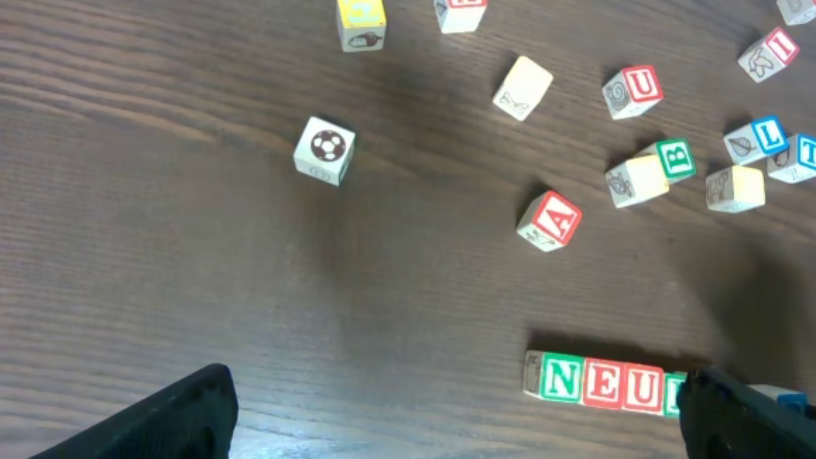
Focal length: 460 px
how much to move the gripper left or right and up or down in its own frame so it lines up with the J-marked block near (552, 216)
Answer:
6.9 cm to the right and 5.9 cm down.
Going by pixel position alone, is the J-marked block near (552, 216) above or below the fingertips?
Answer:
Above.
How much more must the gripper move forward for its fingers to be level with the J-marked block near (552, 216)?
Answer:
~21.8 cm.
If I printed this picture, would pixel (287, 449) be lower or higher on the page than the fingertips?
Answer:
Lower.
